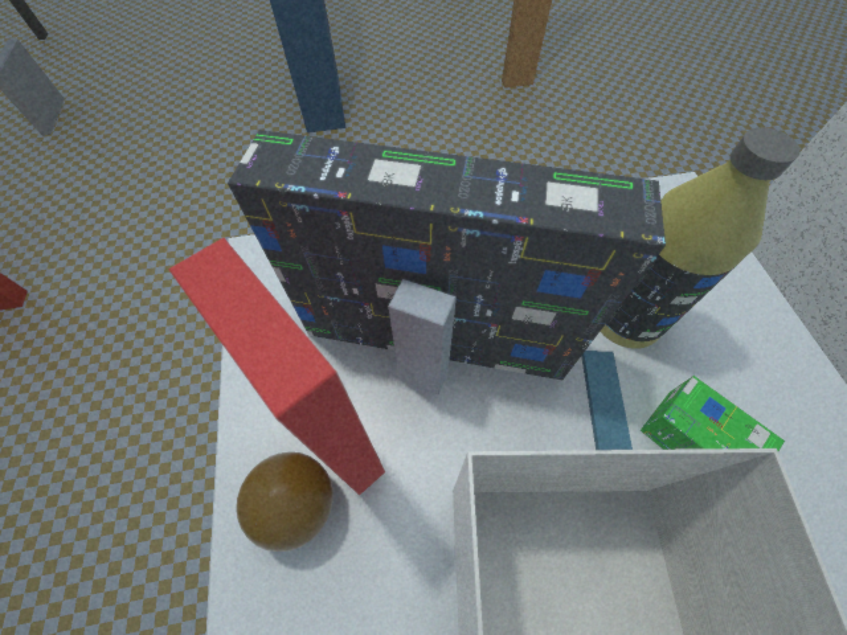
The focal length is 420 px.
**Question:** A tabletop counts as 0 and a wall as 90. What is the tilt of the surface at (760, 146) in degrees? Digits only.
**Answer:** 0

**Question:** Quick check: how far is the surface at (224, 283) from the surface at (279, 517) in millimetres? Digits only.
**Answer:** 174

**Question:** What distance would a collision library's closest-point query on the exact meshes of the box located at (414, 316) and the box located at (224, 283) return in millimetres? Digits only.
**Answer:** 60

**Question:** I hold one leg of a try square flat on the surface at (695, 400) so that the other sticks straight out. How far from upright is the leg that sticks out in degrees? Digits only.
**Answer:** 0

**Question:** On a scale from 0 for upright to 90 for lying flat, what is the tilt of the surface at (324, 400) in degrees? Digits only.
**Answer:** 0

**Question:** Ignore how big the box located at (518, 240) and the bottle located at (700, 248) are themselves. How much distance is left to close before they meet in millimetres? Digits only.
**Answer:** 34

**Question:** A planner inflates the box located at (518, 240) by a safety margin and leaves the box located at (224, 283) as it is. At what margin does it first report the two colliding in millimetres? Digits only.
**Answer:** 55

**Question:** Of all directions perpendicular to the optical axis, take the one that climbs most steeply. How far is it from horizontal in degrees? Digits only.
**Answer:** 30

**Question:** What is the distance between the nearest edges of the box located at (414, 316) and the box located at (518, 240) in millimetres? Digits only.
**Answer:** 5

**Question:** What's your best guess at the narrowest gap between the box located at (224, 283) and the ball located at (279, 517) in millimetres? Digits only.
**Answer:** 7

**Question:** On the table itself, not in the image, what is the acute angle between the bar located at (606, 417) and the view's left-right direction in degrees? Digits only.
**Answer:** 88

